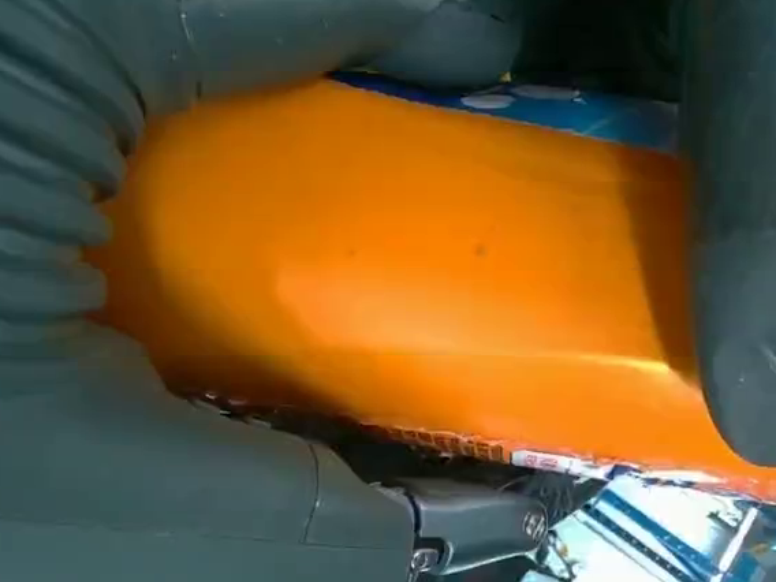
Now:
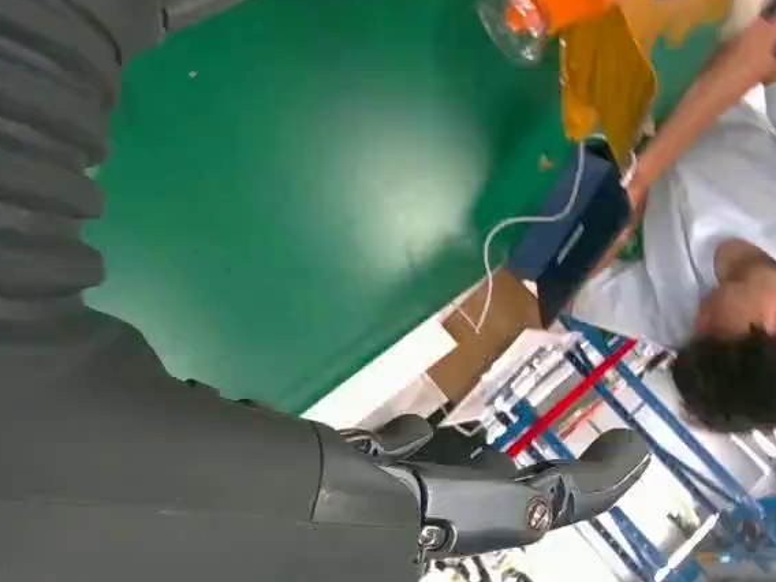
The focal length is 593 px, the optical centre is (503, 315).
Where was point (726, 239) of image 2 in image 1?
hidden
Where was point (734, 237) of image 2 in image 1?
hidden
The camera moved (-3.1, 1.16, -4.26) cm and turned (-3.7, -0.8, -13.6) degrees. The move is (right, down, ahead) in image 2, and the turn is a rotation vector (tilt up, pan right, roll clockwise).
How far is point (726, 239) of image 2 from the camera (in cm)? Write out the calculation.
In image 1: hidden, so can't triangulate
Depth by eye ≈ 99.6 cm
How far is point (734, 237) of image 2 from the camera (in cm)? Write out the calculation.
In image 1: hidden, so can't triangulate
Depth by eye ≈ 99.3 cm
